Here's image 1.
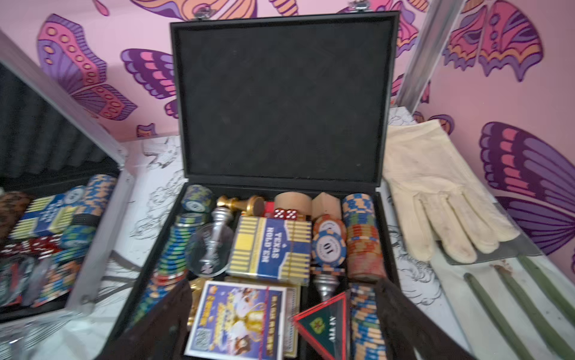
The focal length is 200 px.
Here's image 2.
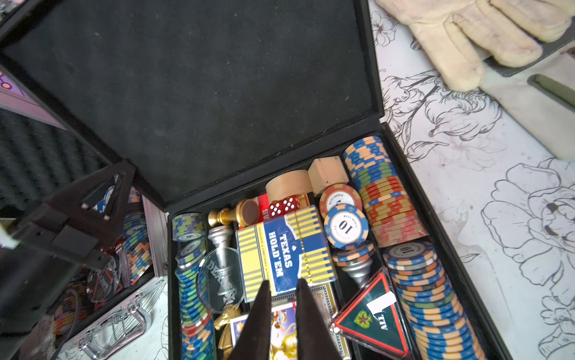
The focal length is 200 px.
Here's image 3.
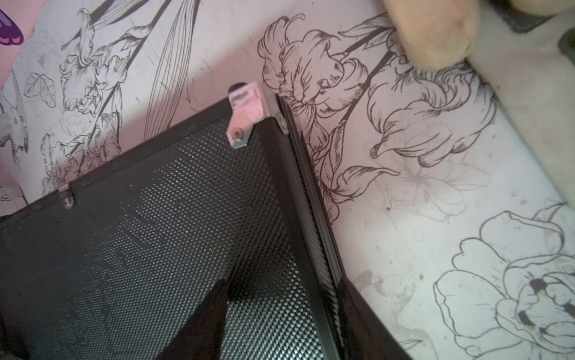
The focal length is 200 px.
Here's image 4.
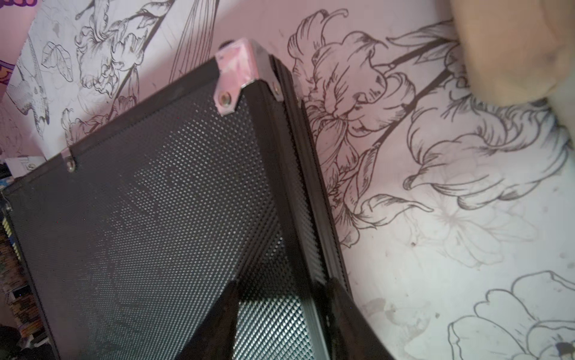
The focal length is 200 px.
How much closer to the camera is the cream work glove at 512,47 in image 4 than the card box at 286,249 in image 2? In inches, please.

4.5 inches

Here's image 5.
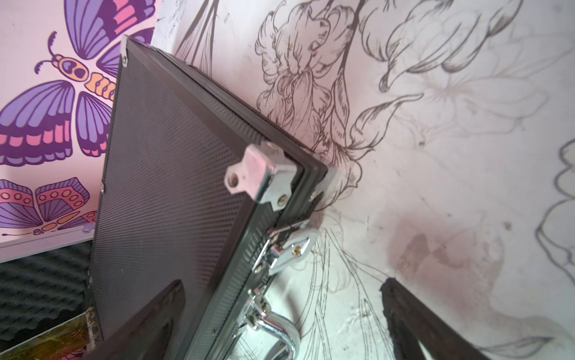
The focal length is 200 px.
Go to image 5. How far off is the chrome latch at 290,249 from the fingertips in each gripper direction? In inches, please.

Right: 0.1 inches, up: 0.3 inches, forward: 0.7 inches

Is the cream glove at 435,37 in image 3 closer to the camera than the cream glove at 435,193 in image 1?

Yes

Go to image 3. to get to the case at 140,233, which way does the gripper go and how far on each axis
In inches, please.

Left: 3.2 inches, up: 0.4 inches, forward: 1.0 inches

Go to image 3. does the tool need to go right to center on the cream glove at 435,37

Yes

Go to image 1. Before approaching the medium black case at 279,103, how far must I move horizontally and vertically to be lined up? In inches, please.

Left: 0.2 inches, up: 1.9 inches

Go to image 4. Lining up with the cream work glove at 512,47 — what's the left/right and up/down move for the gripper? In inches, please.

Right: 3.6 inches, up: 3.7 inches

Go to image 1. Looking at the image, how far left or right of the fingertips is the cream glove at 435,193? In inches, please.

Right: 8.5 inches

